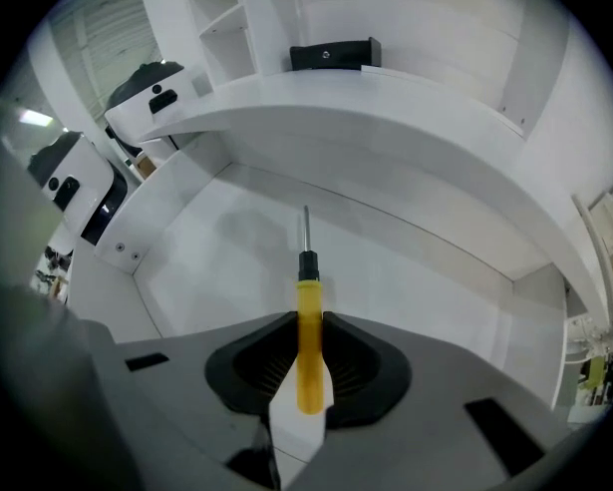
The difference in camera distance, the point at 343,190 minus the screwdriver @ 309,354, is 8.0 cm.
The nearer to the camera, of the point at 203,287 and the point at 219,217, is the point at 203,287.
The estimated depth of the point at 284,299 from the camera is 13.8 cm.
The distance between the lens and the point at 285,184 is 20.7 cm.
The distance from the camera to the point at 440,202 is 11.2 cm.
From the point at 183,257 to the screwdriver @ 309,354 it is 19.0 cm.
